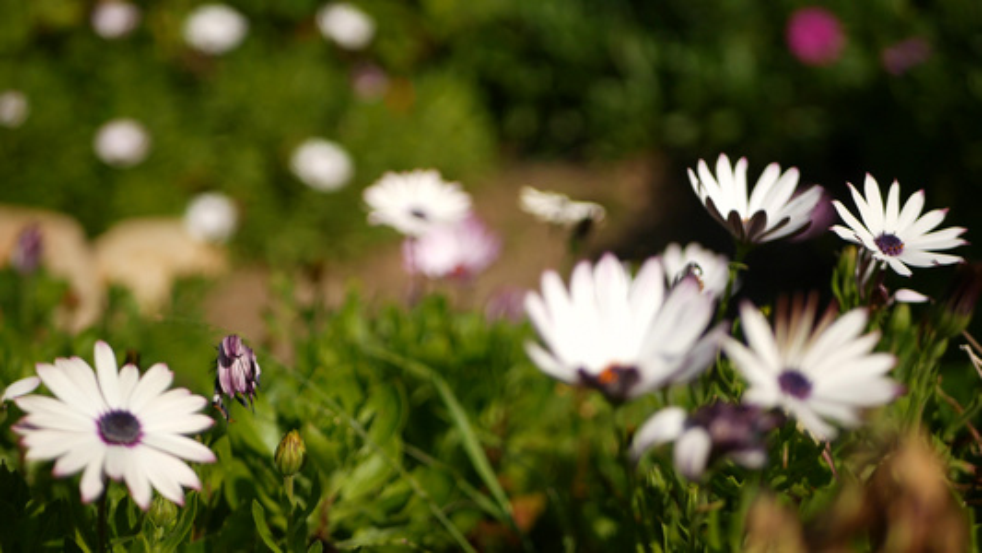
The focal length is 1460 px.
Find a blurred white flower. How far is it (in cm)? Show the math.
Position in the image: (621, 329)
Opposite edges: (529, 317), (723, 334)
Size in pixels = sqrt((723 - 529)**2 + (334 - 317)**2) = 195 px
True size ~ 5.9 cm
Distance from the camera = focal length * true size / size in pixels = 1460 * 5.9 / 195 = 44.2 cm
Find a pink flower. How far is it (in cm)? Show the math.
Position in the image: (452, 249)
Opposite edges: (404, 258), (500, 242)
Size in pixels = sqrt((500 - 404)**2 + (258 - 242)**2) = 97 px
True size ~ 5.5 cm
Distance from the camera = focal length * true size / size in pixels = 1460 * 5.5 / 97 = 82.8 cm
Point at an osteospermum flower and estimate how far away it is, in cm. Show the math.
Position in the image: (116, 426)
Opposite edges: (17, 399), (214, 458)
Size in pixels = sqrt((214 - 17)**2 + (458 - 399)**2) = 206 px
True size ~ 6.3 cm
Distance from the camera = focal length * true size / size in pixels = 1460 * 6.3 / 206 = 44.7 cm
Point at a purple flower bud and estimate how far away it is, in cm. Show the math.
Position in the image: (236, 373)
Opposite edges: (227, 419), (236, 336)
Size in pixels = sqrt((236 - 227)**2 + (419 - 336)**2) = 83 px
True size ~ 2.8 cm
Distance from the camera = focal length * true size / size in pixels = 1460 * 2.8 / 83 = 49.3 cm
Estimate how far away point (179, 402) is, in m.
0.461
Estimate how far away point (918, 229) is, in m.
0.503
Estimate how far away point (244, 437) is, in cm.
55.4
